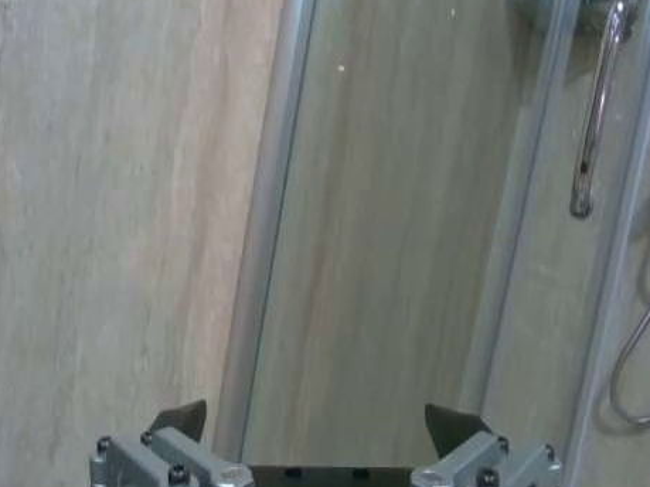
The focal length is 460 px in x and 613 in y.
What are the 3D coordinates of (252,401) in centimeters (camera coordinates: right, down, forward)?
(-11.6, 18.9, 72.8)

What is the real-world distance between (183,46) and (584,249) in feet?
1.670

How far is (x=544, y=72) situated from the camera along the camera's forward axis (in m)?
0.483

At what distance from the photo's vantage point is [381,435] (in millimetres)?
576

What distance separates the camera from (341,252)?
643mm

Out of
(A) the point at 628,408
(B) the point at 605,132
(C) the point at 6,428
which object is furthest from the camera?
(A) the point at 628,408

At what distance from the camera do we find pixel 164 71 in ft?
1.975

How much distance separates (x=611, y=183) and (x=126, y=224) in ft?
1.822

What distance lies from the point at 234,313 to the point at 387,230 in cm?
27.9

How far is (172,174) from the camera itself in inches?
24.86

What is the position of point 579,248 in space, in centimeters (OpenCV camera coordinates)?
(25.0, 0.4, 47.3)

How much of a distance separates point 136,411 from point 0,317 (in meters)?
0.209

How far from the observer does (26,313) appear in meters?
0.527

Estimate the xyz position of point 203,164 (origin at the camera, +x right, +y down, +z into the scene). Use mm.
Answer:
(-178, -85, 664)

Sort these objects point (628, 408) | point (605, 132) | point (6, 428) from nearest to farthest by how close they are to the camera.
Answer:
point (605, 132), point (6, 428), point (628, 408)

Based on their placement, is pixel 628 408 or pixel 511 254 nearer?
pixel 511 254

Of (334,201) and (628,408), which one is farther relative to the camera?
(628,408)

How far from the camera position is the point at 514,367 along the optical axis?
48.8cm

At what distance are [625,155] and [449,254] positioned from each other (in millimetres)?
179

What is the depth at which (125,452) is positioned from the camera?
148mm

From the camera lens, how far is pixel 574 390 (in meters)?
0.470

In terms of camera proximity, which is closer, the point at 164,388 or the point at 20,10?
the point at 20,10

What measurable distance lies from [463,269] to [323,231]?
214mm
